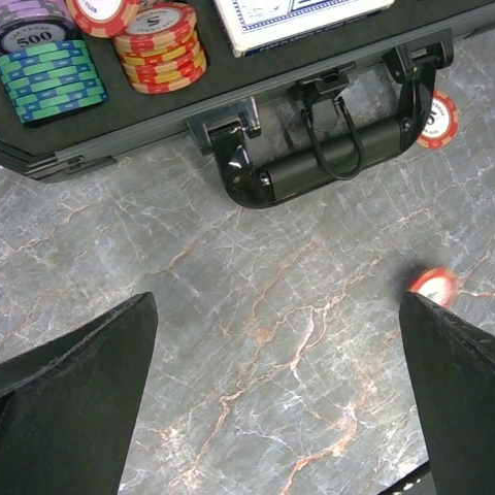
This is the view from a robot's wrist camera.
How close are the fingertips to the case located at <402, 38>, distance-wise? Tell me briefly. The fingertips are 172 mm from the case located at <402, 38>.
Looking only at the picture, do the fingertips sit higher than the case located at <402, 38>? No.
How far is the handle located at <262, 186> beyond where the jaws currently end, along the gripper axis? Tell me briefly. I'd say 107 mm.
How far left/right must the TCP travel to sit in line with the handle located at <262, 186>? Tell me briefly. Roughly 9 mm left for the handle located at <262, 186>.
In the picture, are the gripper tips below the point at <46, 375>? No.
